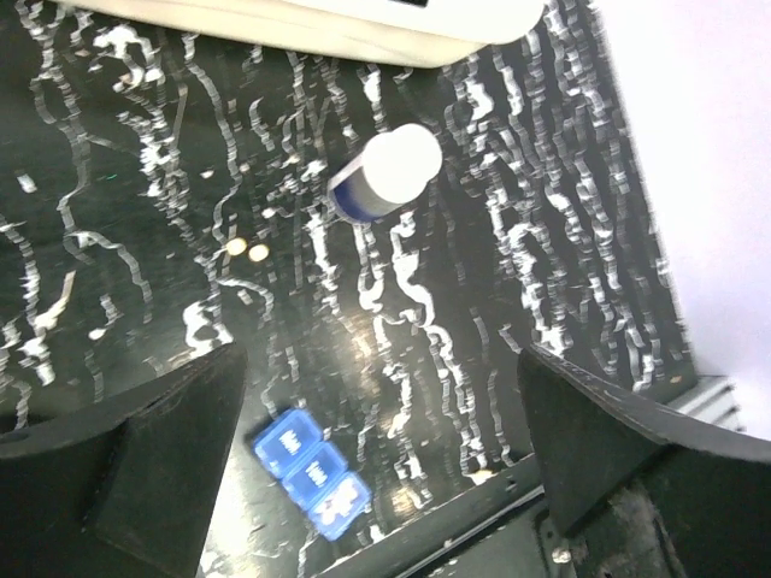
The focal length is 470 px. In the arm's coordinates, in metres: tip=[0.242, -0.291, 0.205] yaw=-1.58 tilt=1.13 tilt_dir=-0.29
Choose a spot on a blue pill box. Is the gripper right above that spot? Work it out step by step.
Blue pill box: at (325, 464)
Going straight down, the gripper lands at: (236, 369)
Offset right in the image: about 0.058 m
Offset up in the image: about -0.061 m
Image right, in the arm's axes = (cos(yaw), sin(yaw)) = (cos(-1.58), sin(-1.58)) = (-0.009, -1.000)
Image up, in the arm's axes = (-sin(yaw), cos(yaw)) = (1.000, -0.009)
Move = offset right * image right + offset up * image up = 0.058 * (-0.009, -1.000) + (-0.061) * (1.000, -0.009) = (-0.062, -0.057) m
Goal = tip + move = (0.242, -0.291) + (-0.062, -0.057) = (0.180, -0.348) m
Length of the move = sqrt((-0.062)^2 + (-0.057)^2) = 0.084 m
Lined up (within 0.02 m)? 0.084 >= 0.02, so no
